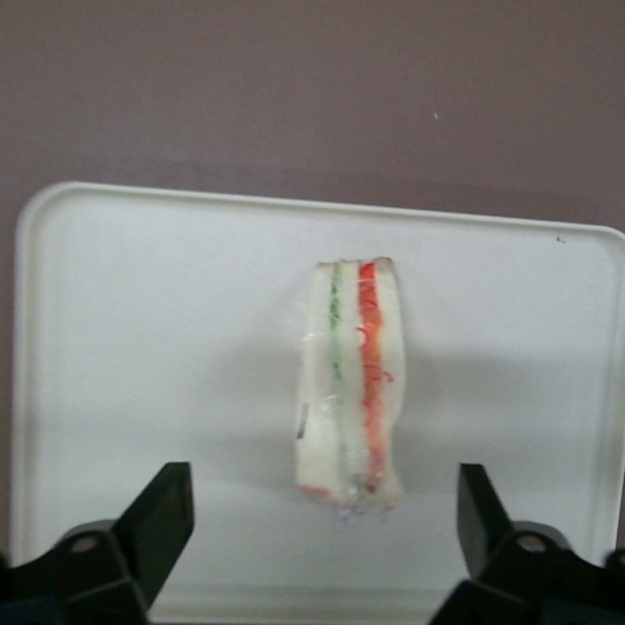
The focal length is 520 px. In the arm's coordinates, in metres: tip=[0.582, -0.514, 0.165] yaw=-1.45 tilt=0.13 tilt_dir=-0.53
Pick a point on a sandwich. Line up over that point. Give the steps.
Sandwich: pixel (352, 384)
Spot straight below the gripper: (325, 390)
Gap right in the picture ≈ 0.015 m
Gap up in the picture ≈ 0.004 m
Picture right, in the arm's axes = (cos(yaw), sin(yaw)) = (cos(-1.45), sin(-1.45)) = (0.121, -0.993)
Picture up, in the arm's axes = (-sin(yaw), cos(yaw)) = (0.993, 0.121)
Move = gap right · picture right + gap up · picture up = 0.015 · (0.121, -0.993) + 0.004 · (0.993, 0.121) = (0.006, -0.014) m
Target = tip + move = (0.582, -0.514) + (0.006, -0.014) = (0.588, -0.528) m
Length of the move = √(0.006² + (-0.014)²) = 0.015 m
Lined up to begin with (within 0.02 m)? 0.015 < 0.02, so yes
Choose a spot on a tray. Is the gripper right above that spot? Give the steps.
Tray: pixel (136, 329)
Spot straight below the gripper: (325, 390)
Gap right in the picture ≈ -0.113 m
Gap up in the picture ≈ 0.033 m
Picture right, in the arm's axes = (cos(yaw), sin(yaw)) = (cos(-1.45), sin(-1.45)) = (0.121, -0.993)
Picture up, in the arm's axes = (-sin(yaw), cos(yaw)) = (0.993, 0.121)
Move = gap right · picture right + gap up · picture up = -0.113 · (0.121, -0.993) + 0.033 · (0.993, 0.121) = (0.019, 0.116) m
Target = tip + move = (0.582, -0.514) + (0.019, 0.116) = (0.601, -0.398) m
Length of the move = √(0.019² + 0.116²) = 0.118 m
Lined up (within 0.02 m)? 0.118 ≥ 0.02, so no
